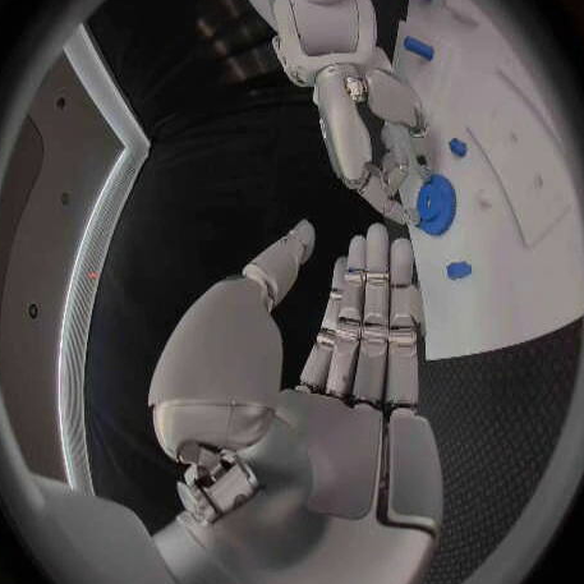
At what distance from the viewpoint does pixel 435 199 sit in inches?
6.64

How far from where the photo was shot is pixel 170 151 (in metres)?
1.002

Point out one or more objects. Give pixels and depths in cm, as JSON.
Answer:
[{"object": "blue gear", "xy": [436, 202], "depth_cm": 16.7}]

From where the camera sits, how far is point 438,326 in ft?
0.611

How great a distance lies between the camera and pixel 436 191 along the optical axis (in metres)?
0.164

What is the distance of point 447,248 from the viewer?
0.168 meters

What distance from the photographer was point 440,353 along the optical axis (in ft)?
0.581

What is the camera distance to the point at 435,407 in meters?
0.176

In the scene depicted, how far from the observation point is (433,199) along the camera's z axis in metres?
0.170
